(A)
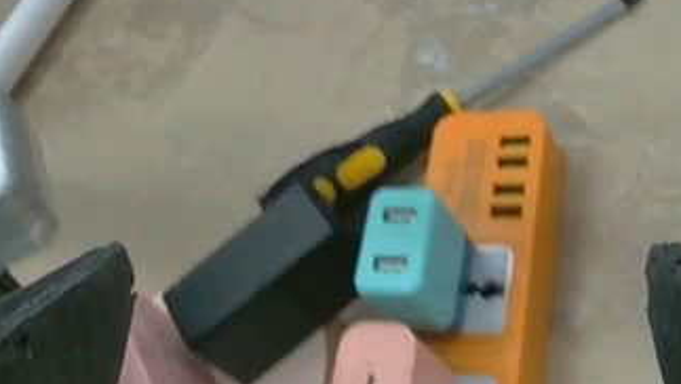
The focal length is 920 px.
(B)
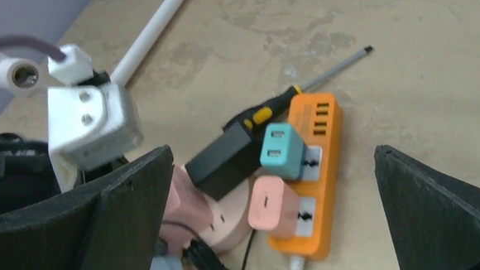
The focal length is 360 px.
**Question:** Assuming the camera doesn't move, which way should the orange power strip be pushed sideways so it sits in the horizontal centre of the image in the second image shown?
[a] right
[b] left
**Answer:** [b] left

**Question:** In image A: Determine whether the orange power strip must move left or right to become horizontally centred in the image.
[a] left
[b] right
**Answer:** [a] left

